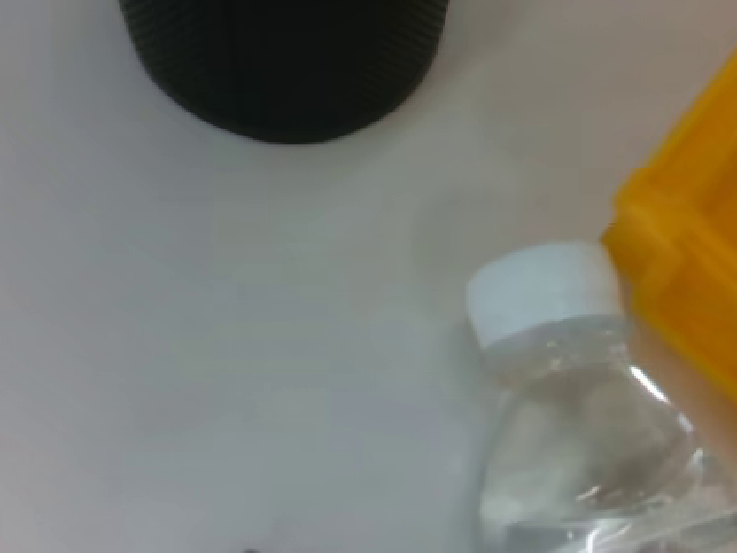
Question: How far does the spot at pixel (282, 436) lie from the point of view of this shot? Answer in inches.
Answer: 9.5 inches.

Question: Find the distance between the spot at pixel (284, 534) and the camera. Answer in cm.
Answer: 23.4 centimeters.

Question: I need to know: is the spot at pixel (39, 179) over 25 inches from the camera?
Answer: No.

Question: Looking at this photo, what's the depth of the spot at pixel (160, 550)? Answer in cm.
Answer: 23.2 centimeters.

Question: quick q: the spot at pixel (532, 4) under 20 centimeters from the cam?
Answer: No.

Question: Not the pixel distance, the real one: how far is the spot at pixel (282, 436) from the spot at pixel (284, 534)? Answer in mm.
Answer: 21 millimeters.

